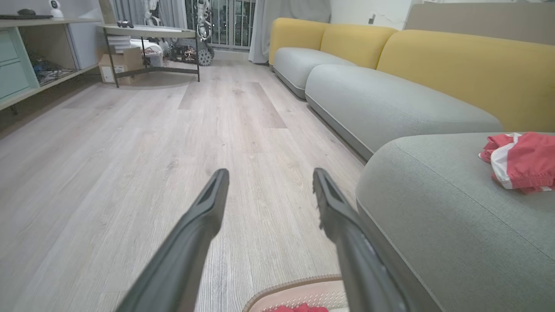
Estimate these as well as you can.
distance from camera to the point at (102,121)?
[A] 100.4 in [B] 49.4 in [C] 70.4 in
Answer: [B] 49.4 in
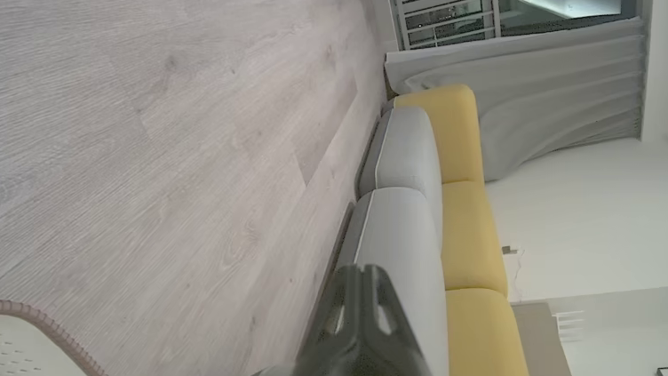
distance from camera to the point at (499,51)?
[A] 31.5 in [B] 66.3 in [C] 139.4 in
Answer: [C] 139.4 in
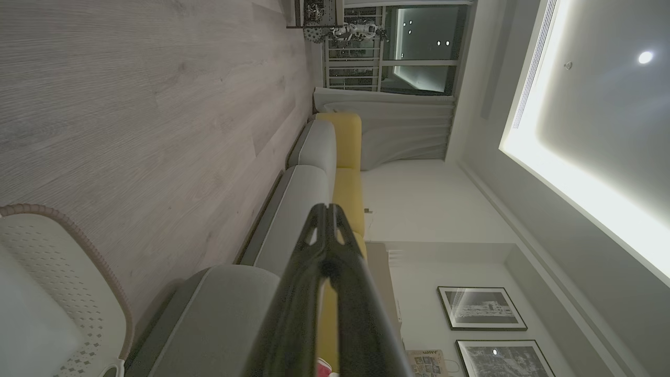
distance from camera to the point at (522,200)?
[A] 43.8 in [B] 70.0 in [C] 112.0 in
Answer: [C] 112.0 in
